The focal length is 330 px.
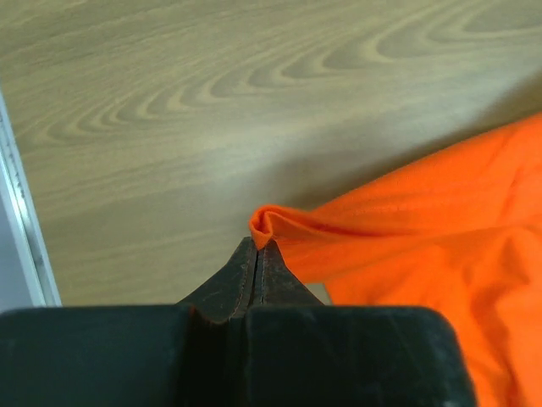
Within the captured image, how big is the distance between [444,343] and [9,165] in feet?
0.955

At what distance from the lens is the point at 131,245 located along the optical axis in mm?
235

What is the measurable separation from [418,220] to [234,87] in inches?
5.86

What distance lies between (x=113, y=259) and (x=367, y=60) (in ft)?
0.728

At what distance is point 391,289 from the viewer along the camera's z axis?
0.223 m

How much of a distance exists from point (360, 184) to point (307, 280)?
0.240 feet

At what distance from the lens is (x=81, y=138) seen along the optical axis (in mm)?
228

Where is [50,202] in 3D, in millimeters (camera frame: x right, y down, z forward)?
(-159, -4, 234)

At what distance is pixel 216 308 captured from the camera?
0.240ft

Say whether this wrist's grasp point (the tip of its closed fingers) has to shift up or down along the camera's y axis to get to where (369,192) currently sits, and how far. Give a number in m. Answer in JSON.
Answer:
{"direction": "up", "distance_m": 0.026}

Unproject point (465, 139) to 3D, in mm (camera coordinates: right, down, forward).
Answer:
(127, -46, 218)

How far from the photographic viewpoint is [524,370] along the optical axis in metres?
0.221

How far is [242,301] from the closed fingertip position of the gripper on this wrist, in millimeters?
71

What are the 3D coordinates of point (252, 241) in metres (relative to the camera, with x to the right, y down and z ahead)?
(-0.008, 0.014, 0.137)

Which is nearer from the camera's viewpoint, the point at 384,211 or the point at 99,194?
the point at 384,211

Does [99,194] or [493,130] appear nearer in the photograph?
[493,130]

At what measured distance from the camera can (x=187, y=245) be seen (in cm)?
23.3

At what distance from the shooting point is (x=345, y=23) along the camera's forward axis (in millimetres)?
213

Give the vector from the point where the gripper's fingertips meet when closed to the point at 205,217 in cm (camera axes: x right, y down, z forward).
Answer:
(-4.1, -1.0, 8.1)

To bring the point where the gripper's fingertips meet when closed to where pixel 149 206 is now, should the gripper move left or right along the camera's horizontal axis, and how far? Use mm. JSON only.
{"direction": "left", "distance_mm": 81}

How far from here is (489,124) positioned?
0.711 feet

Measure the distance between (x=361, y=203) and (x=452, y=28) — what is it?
0.128 m

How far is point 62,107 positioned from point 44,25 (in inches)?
2.12

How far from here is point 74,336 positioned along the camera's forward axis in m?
0.032
